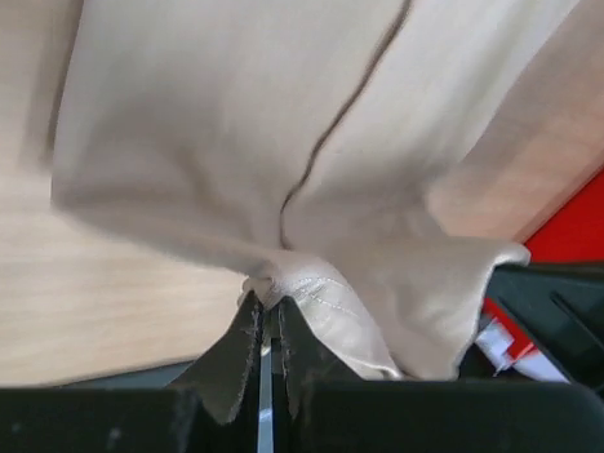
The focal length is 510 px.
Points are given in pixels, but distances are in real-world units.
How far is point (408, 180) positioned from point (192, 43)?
168mm

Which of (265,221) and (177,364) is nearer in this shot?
(265,221)

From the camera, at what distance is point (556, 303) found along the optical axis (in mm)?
263

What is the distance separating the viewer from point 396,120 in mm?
251

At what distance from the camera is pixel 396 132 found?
258 millimetres

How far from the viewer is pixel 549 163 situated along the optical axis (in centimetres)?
39.4

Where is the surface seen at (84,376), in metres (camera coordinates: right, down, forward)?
(-0.120, 0.082, 0.271)

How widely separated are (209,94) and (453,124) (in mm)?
150

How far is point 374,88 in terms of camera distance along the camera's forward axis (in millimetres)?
227

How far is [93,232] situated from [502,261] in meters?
0.201

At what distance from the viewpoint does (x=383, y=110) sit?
9.47 inches

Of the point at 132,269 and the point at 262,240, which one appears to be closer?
the point at 132,269

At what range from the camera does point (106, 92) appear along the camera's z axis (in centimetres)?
16.1

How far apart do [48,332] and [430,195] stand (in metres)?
0.233

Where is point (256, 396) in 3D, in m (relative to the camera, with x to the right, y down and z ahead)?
(-0.007, 0.025, 0.074)

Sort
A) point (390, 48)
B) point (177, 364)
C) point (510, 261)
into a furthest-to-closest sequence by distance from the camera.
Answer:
point (177, 364)
point (510, 261)
point (390, 48)

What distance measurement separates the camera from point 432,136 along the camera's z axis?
0.278 m

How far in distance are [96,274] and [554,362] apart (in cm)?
23.5

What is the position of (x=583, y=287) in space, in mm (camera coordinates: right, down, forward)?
(141, 31, 258)

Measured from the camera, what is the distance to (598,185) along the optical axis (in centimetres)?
47.3

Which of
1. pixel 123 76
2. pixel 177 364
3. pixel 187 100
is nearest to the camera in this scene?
pixel 123 76

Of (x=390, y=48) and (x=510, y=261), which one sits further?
(x=510, y=261)

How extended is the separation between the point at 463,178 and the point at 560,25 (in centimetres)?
10.5
